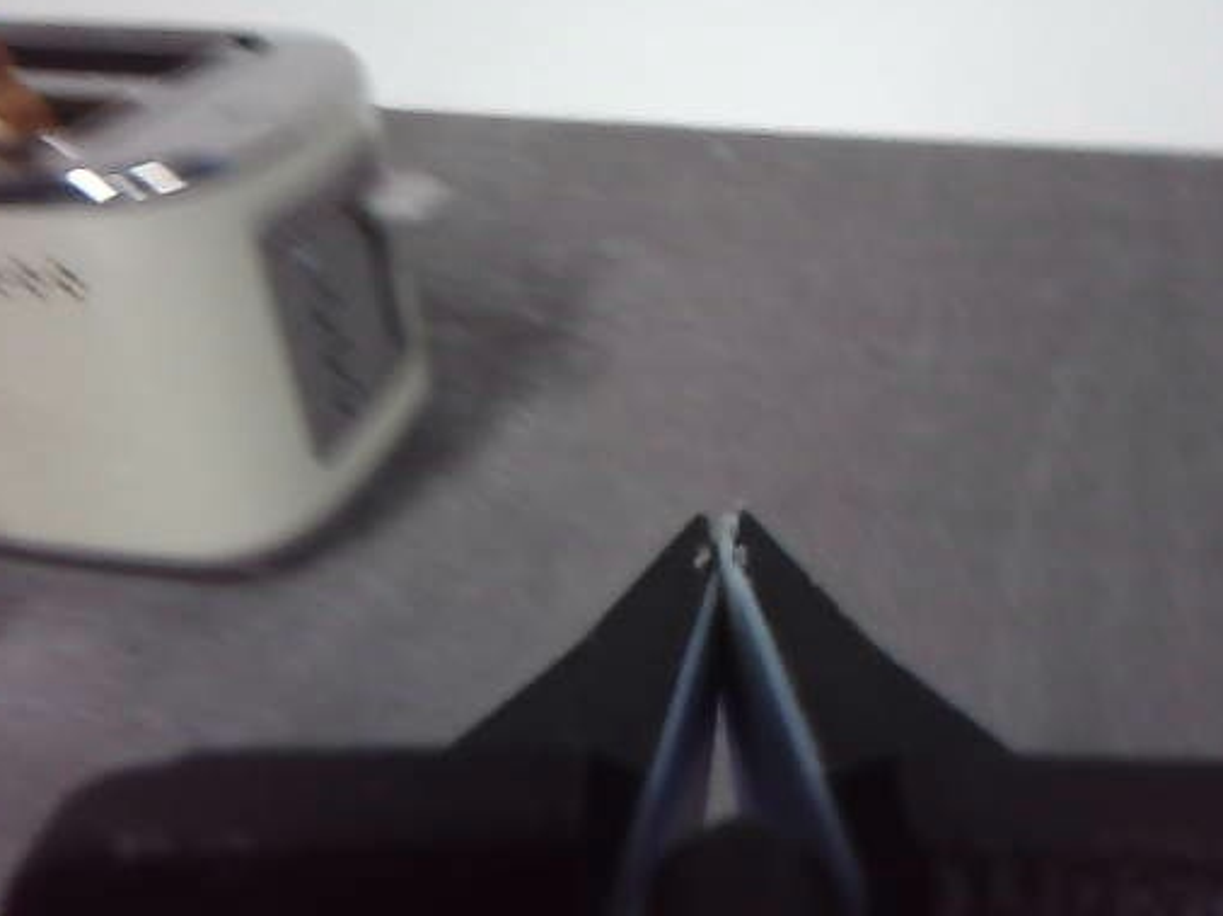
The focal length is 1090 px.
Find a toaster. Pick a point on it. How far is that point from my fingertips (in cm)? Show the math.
Where the fingertips would meet: at (731, 594), depth ~ 12.3 cm
Toaster: at (160, 339), depth ~ 36.0 cm
Forward = object depth - fingertip depth = 36.0 - 12.3 = 23.7 cm
Right of the fingertips ~ -18.5 cm
Down from the fingertips ~ -2.7 cm
Straight-line distance = sqrt(forward**2 + right**2 + down**2) = sqrt(23.7**2 + (-18.5)**2 + (-2.7)**2) = 30.2 cm
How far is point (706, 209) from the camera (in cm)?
69.4
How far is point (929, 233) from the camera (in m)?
0.660
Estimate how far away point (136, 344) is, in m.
0.360
